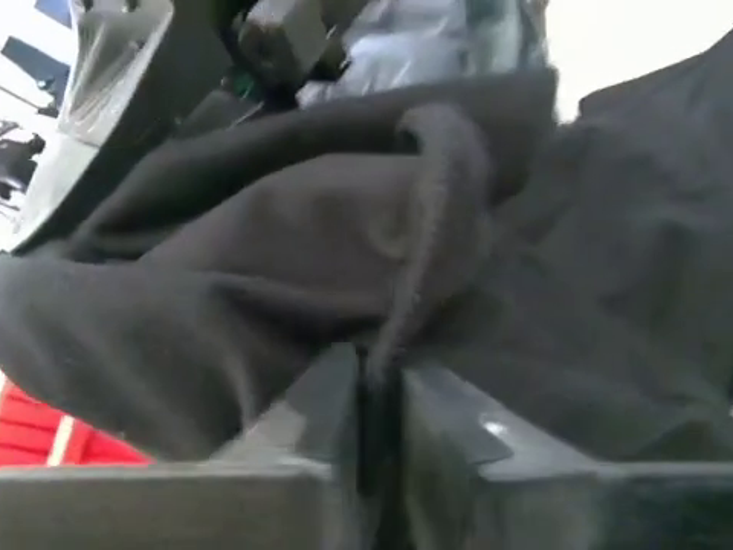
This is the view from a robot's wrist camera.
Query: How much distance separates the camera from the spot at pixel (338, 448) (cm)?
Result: 6.5 cm
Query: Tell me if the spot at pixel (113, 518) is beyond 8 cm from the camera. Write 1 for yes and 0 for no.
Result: 0
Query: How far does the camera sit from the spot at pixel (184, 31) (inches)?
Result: 4.8 in
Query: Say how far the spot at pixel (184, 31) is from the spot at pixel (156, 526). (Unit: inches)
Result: 4.9 in
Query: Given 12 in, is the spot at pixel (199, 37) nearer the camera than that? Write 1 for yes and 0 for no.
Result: 1
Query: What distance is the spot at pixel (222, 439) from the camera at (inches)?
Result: 4.3 in
